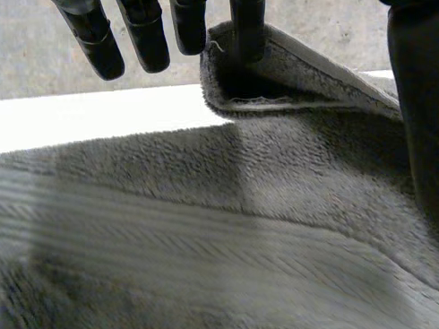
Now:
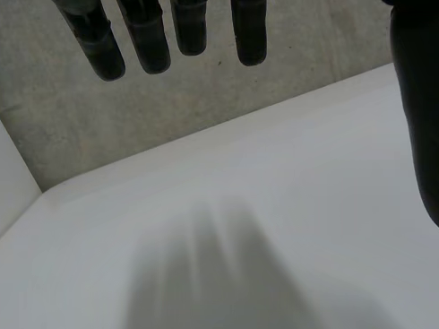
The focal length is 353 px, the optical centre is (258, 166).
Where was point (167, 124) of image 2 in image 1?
[53, 76]
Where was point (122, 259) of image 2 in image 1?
out of view
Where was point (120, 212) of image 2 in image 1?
out of view
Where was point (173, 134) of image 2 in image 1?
[58, 89]
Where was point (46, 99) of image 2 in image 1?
out of view
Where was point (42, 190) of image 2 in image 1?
out of view
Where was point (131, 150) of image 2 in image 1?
[6, 93]
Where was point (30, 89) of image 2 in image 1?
out of view
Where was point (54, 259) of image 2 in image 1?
out of view
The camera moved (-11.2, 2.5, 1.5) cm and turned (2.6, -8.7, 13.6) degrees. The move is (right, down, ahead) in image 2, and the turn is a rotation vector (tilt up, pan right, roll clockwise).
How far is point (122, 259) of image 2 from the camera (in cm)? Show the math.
In image 1: out of view, so can't triangulate
Estimated depth ≈ 31.2 cm
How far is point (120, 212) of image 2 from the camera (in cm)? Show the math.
In image 1: out of view, so can't triangulate
Estimated depth ≈ 40.0 cm
